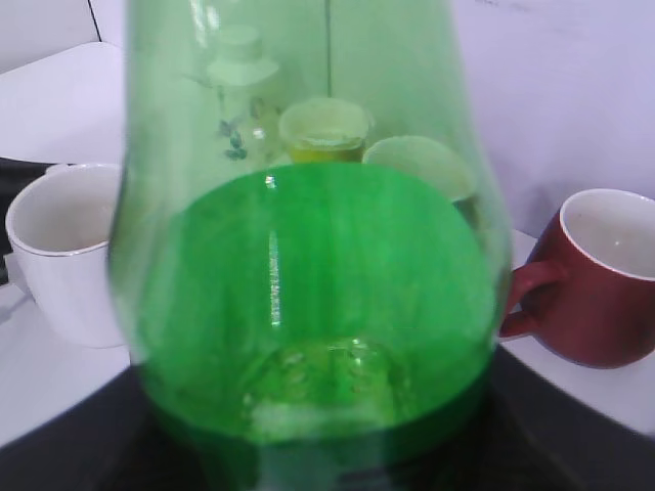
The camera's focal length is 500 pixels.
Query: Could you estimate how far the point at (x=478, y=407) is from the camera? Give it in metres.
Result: 0.074 metres.
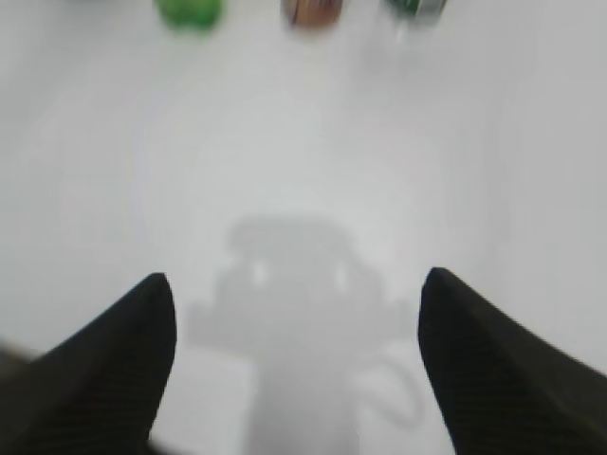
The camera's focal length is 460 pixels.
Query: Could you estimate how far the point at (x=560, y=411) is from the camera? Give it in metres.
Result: 0.063 metres.
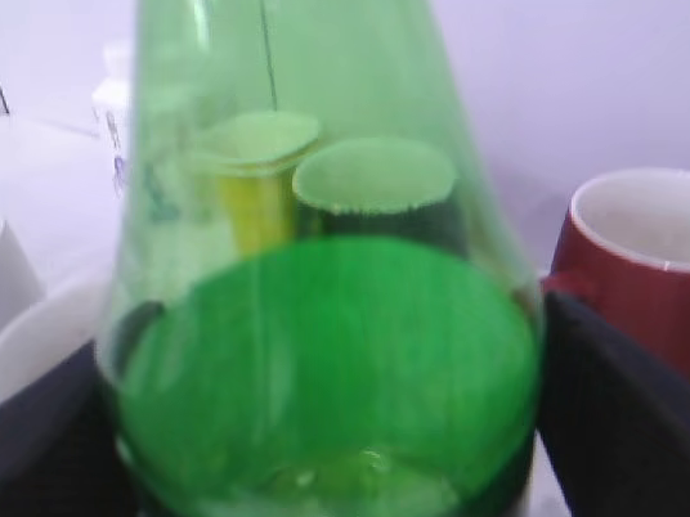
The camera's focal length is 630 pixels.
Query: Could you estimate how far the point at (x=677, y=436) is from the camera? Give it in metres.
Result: 0.075 metres.
